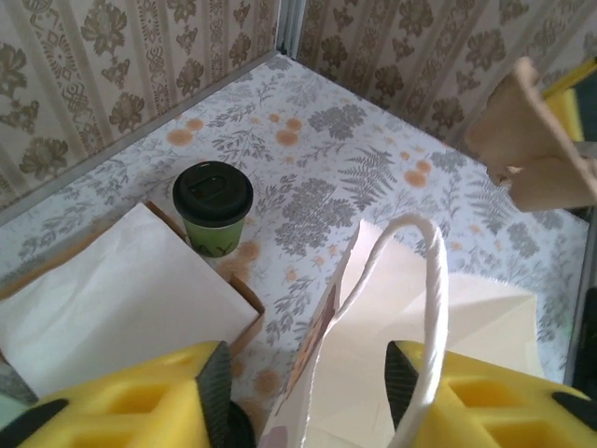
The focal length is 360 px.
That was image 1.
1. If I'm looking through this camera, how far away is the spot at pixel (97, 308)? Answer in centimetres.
38.1 cm
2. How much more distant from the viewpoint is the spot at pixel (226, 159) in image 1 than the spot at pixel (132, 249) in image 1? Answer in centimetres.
17.3 cm
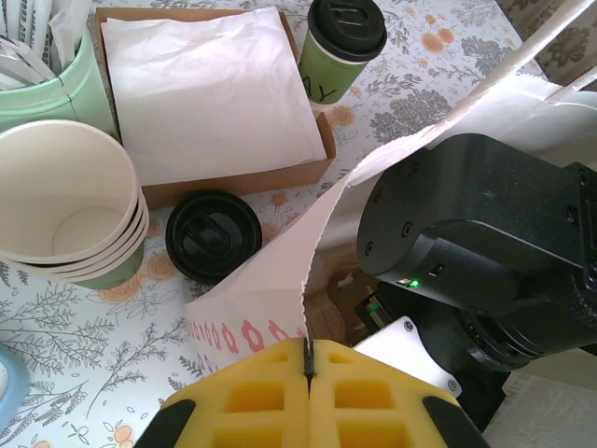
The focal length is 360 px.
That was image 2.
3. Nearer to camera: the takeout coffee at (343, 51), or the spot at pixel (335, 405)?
the spot at pixel (335, 405)
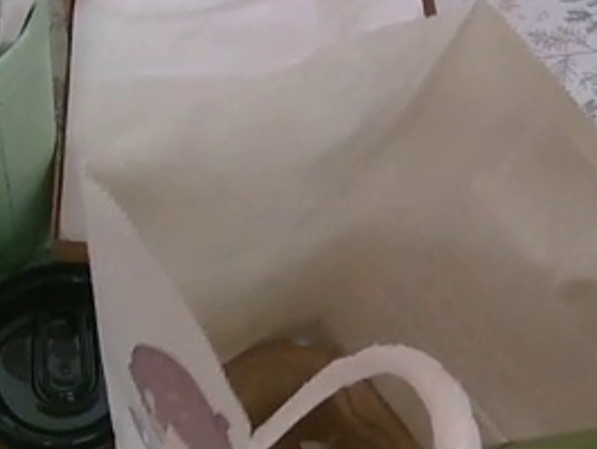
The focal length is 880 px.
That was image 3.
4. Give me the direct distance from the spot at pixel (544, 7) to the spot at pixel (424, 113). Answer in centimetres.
42.4 cm
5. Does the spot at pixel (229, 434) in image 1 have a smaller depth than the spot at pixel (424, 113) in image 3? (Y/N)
N
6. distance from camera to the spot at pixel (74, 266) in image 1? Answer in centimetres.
39.9 cm
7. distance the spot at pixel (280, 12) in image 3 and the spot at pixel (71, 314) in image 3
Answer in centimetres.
21.2 cm
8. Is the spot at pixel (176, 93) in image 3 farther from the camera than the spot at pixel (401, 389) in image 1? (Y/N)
Y
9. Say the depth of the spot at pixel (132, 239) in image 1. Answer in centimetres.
42.4 cm
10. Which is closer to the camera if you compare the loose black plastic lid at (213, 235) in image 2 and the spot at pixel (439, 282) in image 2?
the spot at pixel (439, 282) in image 2
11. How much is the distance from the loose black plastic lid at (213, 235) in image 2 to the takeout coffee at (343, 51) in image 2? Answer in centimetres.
22.8 cm
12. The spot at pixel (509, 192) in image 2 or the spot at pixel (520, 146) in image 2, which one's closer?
the spot at pixel (509, 192) in image 2
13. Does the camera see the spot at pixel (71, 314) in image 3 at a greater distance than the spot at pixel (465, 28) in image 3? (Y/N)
Y
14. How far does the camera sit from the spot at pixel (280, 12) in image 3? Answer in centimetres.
52.3 cm
